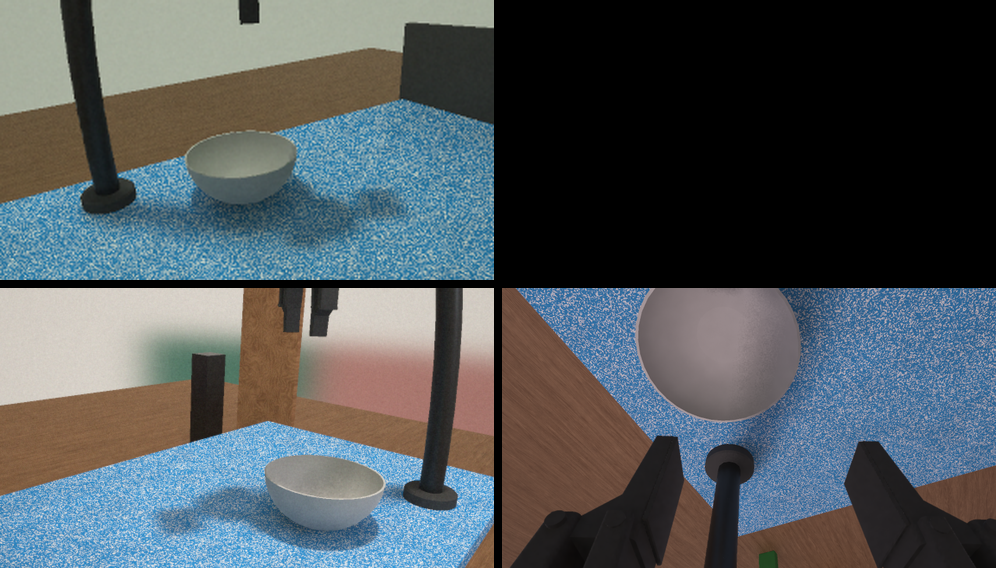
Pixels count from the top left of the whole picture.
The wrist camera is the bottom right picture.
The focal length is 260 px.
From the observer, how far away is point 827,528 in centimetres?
207.4

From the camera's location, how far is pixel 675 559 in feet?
7.771

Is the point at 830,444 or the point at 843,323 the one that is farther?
the point at 830,444

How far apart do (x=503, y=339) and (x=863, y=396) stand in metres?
1.605

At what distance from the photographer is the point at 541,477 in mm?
1765

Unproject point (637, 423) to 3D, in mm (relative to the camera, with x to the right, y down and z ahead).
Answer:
(-188, -8, 441)

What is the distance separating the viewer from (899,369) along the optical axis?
0.381 meters

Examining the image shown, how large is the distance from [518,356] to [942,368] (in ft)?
5.536

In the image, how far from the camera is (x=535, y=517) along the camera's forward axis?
2.024 metres

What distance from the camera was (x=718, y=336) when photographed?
13.89 inches

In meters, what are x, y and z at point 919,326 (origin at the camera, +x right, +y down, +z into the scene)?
(0.226, -0.134, 0.346)

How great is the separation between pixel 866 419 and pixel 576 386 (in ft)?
4.774

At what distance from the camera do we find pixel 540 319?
3.857ft

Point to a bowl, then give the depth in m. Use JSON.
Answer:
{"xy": [718, 349], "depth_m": 0.363}

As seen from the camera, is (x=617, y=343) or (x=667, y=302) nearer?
(x=667, y=302)

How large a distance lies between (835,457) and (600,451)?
1.573 meters

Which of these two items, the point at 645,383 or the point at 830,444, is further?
the point at 830,444

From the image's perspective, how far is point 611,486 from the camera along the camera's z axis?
5.934 feet
